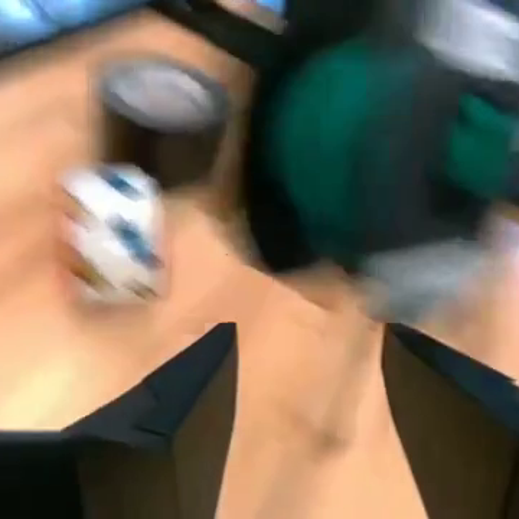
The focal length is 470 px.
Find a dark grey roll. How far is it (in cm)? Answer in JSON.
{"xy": [162, 100], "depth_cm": 41.0}
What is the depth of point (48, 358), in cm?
30.3
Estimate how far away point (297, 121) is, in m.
0.10
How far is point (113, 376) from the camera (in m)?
0.31
